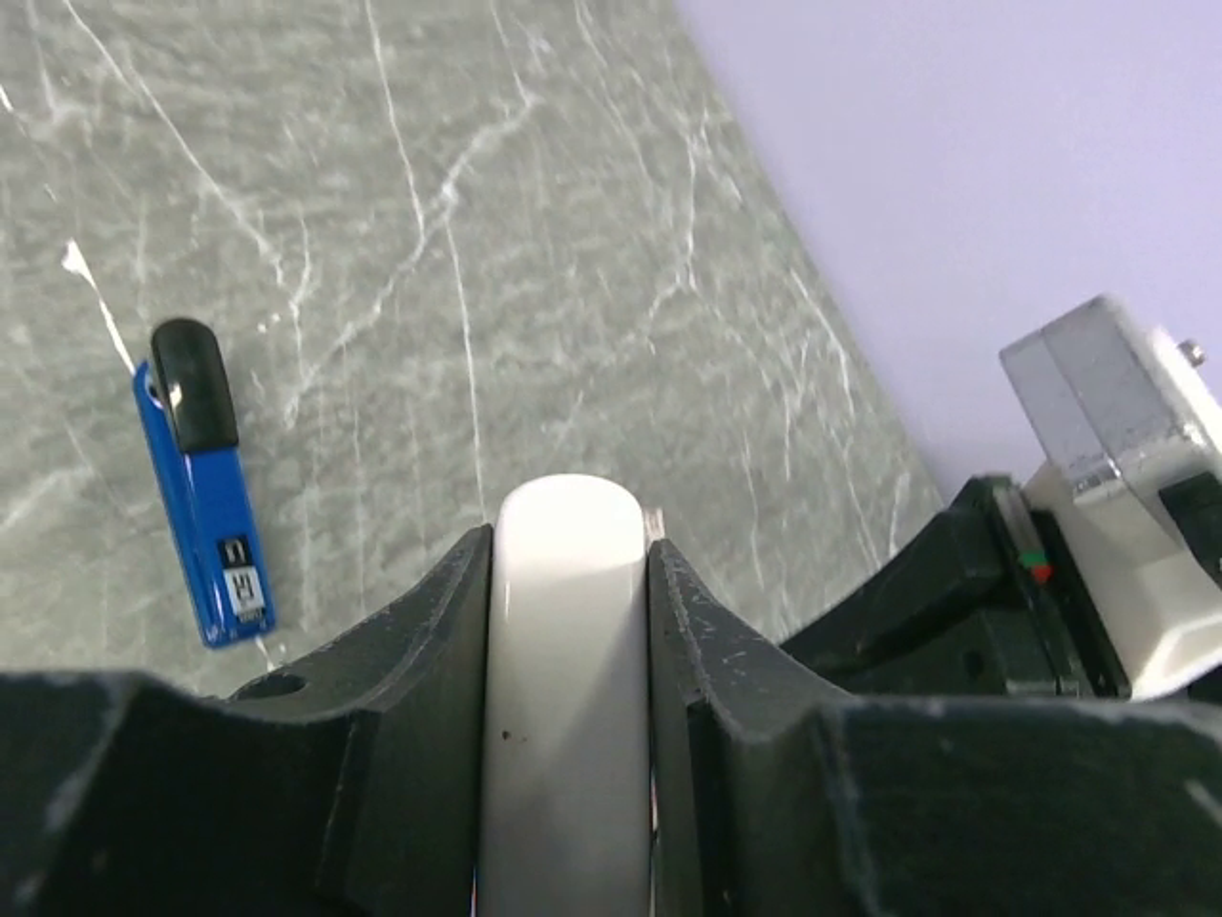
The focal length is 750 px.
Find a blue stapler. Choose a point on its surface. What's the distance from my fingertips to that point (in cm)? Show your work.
Where the fingertips would meet: at (578, 552), depth ~ 14.9 cm
Blue stapler: at (180, 386), depth ~ 32.8 cm
Ahead = object depth - fingertip depth = 32.8 - 14.9 = 17.9 cm
Right of the fingertips ~ -18.3 cm
Down from the fingertips ~ -5.1 cm
Straight-line distance = sqrt(ahead**2 + right**2 + down**2) = sqrt(17.9**2 + (-18.3)**2 + (-5.1)**2) = 26.1 cm
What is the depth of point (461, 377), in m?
0.477
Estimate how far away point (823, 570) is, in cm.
60.0
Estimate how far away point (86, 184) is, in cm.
39.2
